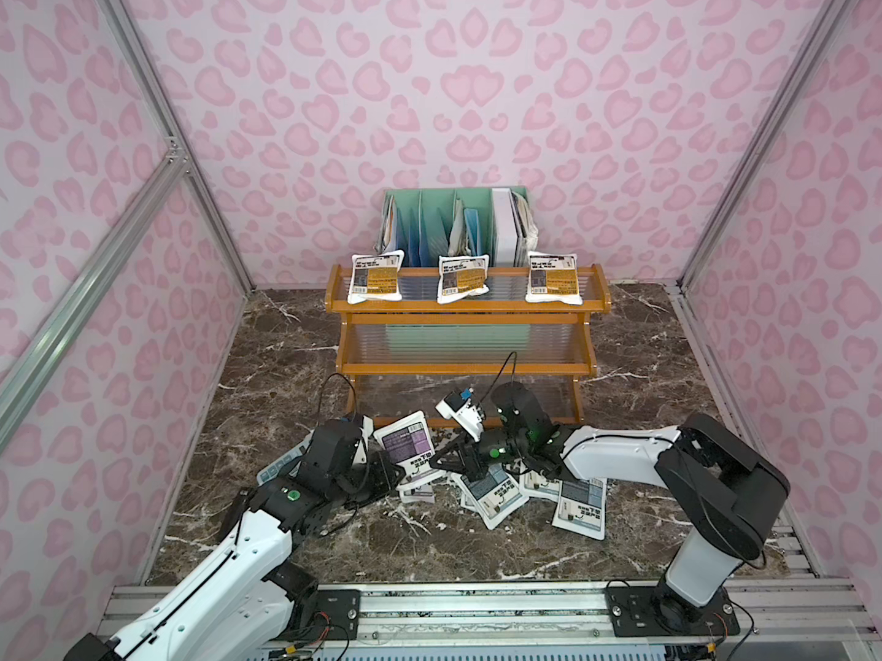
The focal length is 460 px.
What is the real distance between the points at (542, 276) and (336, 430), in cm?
43.8
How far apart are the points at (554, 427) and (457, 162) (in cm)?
61.3
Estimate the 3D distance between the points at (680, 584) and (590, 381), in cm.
47.0
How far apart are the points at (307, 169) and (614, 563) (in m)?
0.994
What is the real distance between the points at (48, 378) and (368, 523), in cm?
54.3
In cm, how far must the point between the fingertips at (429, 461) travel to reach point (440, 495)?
10.6
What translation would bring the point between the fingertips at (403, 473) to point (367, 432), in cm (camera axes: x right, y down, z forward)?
-5.7, -8.1, -3.6
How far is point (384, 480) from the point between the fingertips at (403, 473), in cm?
10.6
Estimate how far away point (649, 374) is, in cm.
105.4
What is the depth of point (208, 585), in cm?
47.7
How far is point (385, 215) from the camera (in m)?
1.012
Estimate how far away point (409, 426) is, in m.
0.845
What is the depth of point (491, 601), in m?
0.773
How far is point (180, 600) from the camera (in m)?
0.460
